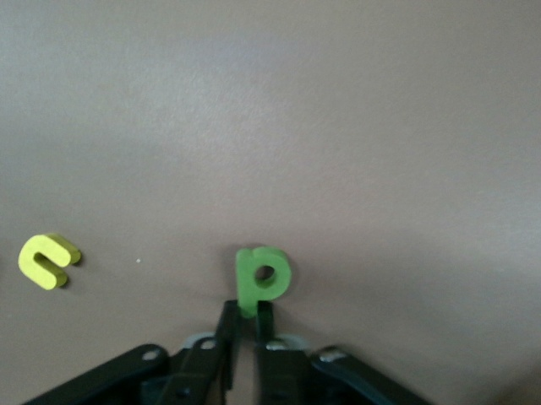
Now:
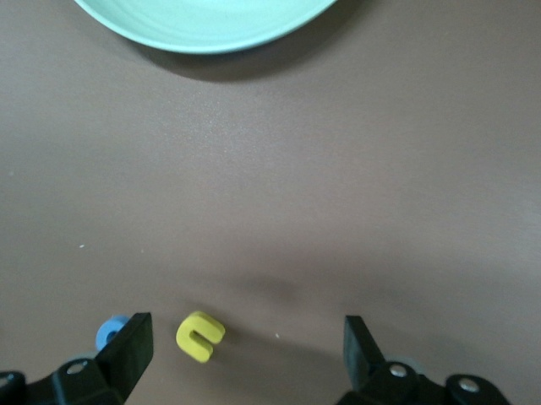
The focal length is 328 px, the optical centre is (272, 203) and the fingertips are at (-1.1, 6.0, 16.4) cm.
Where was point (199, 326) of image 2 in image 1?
[45, 247]
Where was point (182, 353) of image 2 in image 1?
[24, 279]
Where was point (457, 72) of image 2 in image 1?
out of view
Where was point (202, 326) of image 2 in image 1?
[48, 248]
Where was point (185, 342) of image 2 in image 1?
[29, 266]
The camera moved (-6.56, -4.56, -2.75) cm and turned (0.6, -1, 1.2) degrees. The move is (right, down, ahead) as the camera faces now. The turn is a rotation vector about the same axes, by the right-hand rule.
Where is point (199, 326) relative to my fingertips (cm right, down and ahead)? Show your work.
Same point in image 1: (45, 247)
Lens distortion: small
Without the rotation = (45, 247) rotated by (-0.6, 1, -1.2) degrees = (54, 255)
Disparity in x = 54 - 199 = -145 px
Pixels from centre = 54 - 272 = -218 px
Depth = (focal length * move right - pixels from centre * move ahead) / disparity = (328 * (-6.56) - (-218) * (-2.75)) / (-145) = (-2151.68 - 599.5) / (-145) = -2751.18 / (-145) = 19.0 cm
Right of the camera = (x - centre x) * depth / focal length = (199 - 272) * 19.0 / 328 = -4.2 cm
Down from the camera = (y - centre y) * depth / focal length = (326 - 203) * 19.0 / 328 = 7.1 cm
Offset = (right, down, depth) - fingertips = (-4.2, 7.1, 19.0) - (-1.1, 6.0, 16.4) = (-3.1, 1.1, 2.6) cm
Between the fingers? no
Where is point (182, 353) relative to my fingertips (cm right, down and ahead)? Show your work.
Same point in image 1: (24, 279)
Lens distortion: small
Without the rotation = (24, 279) rotated by (-0.6, 1, -1.2) degrees = (34, 287)
Disparity in x = 34 - 182 = -148 px
Pixels from centre = 34 - 272 = -238 px
Depth = (focal length * move right - pixels from centre * move ahead) / disparity = (328 * (-6.56) - (-238) * (-2.75)) / (-148) = (-2151.68 - 654.5) / (-148) = -2806.18 / (-148) = 19.0 cm
Right of the camera = (x - centre x) * depth / focal length = (182 - 272) * 19.0 / 328 = -5.2 cm
Down from the camera = (y - centre y) * depth / focal length = (353 - 203) * 19.0 / 328 = 8.7 cm
Offset = (right, down, depth) - fingertips = (-5.2, 8.7, 19.0) - (-1.1, 6.0, 16.4) = (-4.1, 2.7, 2.6) cm
Between the fingers? no
